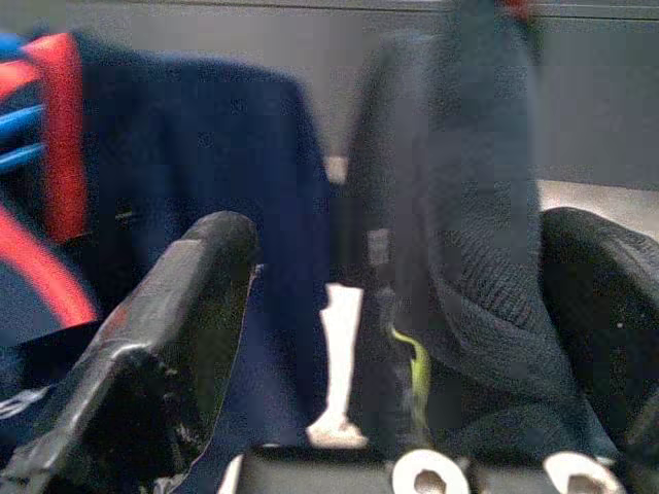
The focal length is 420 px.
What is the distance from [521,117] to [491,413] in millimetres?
61

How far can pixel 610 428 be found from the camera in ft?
0.229

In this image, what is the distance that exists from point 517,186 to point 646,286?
0.098 feet

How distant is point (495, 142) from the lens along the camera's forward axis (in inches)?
3.42

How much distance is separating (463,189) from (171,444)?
70 millimetres

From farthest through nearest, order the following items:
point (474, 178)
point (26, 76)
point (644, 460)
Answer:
point (26, 76) > point (474, 178) > point (644, 460)

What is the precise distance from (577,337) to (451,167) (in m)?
0.041

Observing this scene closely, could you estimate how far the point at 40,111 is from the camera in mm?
196

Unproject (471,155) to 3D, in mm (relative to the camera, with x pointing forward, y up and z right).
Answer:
(87, 17, 30)

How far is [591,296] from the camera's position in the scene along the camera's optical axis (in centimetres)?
7.3

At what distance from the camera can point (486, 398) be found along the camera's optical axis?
0.081m

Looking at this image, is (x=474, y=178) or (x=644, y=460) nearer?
(x=644, y=460)

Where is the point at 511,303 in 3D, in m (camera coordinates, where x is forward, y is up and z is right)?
(0.079, -0.012, 0.035)

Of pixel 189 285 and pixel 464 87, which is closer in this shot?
pixel 189 285

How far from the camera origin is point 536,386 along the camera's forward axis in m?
0.078

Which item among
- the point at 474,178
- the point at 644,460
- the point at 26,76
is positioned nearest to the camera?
the point at 644,460

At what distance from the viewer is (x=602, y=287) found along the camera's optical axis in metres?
0.071

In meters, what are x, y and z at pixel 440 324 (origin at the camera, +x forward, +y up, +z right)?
(0.084, -0.017, 0.022)

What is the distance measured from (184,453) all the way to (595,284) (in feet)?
0.244

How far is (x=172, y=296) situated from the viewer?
0.062 m

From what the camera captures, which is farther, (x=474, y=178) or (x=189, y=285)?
(x=474, y=178)

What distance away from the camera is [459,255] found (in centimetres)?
8.2
